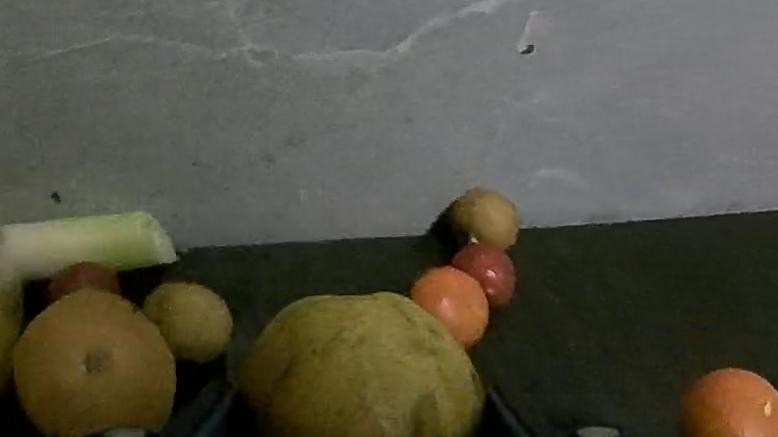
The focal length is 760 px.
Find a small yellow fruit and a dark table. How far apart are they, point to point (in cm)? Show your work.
Small yellow fruit: at (188, 320), depth ~ 22.9 cm
Dark table: at (715, 287), depth ~ 31.7 cm
Offset in the image plane ~ 21.0 cm
Depth offset = 31.7 - 22.9 = 8.8 cm
Total distance = sqrt(offset in the image plane**2 + depth offset**2) = sqrt(21.0**2 + 8.8**2) = 22.8 cm
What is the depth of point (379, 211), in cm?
29.2
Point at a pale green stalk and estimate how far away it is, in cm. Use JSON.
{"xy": [86, 241], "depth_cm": 24.7}
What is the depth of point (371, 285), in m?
0.282
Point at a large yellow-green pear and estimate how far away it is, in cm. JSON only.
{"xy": [362, 399], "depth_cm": 13.2}
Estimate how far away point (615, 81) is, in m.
0.276
